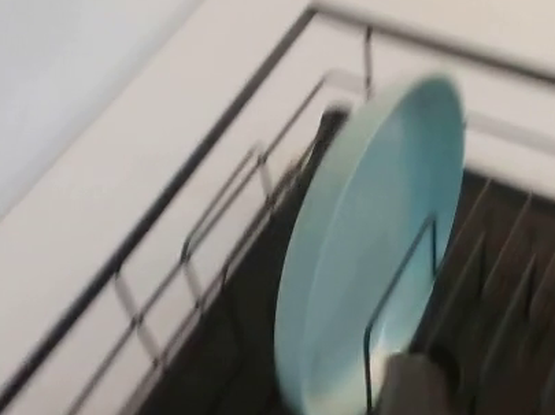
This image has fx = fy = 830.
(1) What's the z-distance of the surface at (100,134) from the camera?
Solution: 68.1 cm, roughly.
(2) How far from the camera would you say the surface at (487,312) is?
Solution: Roughly 50.0 cm from the viewpoint.
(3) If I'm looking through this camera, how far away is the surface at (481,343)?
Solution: It's roughly 49.0 cm from the lens.
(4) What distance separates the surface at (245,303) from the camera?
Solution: I'd estimate 52.7 cm.
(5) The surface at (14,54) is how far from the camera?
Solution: The surface at (14,54) sits about 59.1 cm away.
